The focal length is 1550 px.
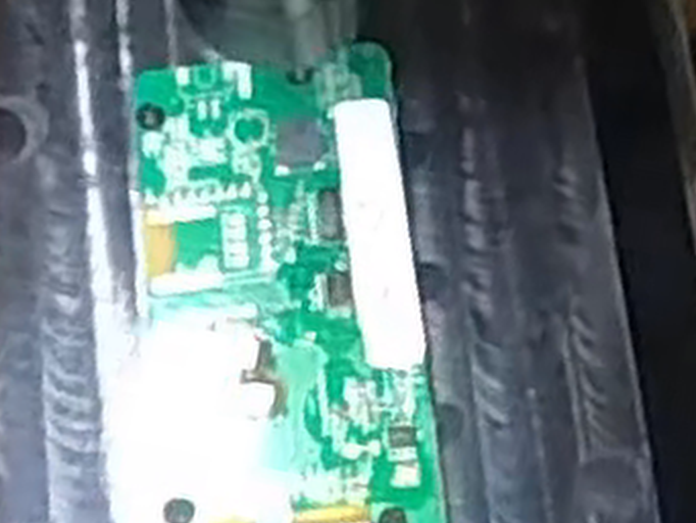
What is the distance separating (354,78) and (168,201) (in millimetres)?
41

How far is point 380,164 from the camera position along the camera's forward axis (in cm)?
28.3

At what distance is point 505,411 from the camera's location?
0.275m

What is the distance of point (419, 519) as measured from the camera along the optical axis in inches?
10.49

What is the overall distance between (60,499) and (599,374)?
0.097m

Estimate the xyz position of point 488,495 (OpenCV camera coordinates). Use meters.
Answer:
(0.025, 0.041, 0.272)

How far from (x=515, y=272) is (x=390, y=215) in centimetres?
2.5

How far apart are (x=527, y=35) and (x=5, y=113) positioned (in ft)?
0.328

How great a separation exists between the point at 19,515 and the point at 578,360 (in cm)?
10.2

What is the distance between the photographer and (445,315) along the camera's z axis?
0.280m

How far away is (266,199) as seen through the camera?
282mm

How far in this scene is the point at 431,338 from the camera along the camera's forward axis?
0.280 meters

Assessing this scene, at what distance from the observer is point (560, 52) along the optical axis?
289 millimetres

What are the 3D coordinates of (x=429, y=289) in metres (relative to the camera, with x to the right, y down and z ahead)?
(0.015, 0.005, 0.282)

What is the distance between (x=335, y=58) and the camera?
0.287m

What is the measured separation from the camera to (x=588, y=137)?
286 mm

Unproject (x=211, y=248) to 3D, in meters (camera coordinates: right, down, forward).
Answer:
(-0.024, -0.002, 0.281)

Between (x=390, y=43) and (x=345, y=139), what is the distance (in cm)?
2.1
